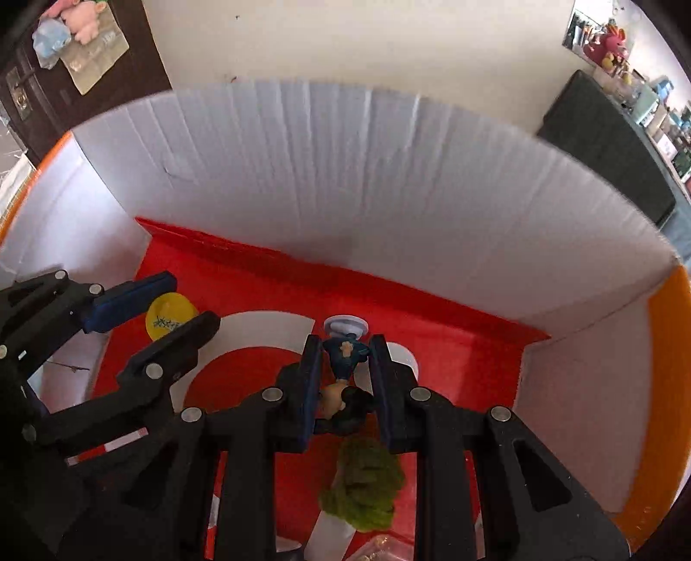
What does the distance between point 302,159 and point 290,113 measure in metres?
0.01

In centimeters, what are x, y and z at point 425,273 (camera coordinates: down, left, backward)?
(-0.1, -3.3, -10.3)

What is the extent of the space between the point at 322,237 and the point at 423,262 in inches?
1.58

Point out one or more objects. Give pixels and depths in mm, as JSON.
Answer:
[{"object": "figurine", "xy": [343, 367], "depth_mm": 107}]

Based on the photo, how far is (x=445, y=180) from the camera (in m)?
0.06

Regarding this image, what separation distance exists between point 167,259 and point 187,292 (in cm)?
3.3

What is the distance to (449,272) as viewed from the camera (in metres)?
0.10

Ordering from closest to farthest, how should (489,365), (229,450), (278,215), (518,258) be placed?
1. (229,450)
2. (518,258)
3. (278,215)
4. (489,365)

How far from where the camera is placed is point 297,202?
91 millimetres

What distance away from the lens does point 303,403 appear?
0.248 feet

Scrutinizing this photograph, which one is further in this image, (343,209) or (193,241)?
(193,241)

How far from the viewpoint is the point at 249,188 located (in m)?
0.09

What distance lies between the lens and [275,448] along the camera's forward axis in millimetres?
63

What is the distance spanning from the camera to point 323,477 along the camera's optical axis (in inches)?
4.08

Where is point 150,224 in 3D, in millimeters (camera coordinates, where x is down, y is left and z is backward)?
(-33, 124, -137)

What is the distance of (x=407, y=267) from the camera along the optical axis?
103 mm

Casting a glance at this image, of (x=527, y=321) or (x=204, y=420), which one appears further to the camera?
(x=527, y=321)

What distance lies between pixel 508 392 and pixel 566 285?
75 mm
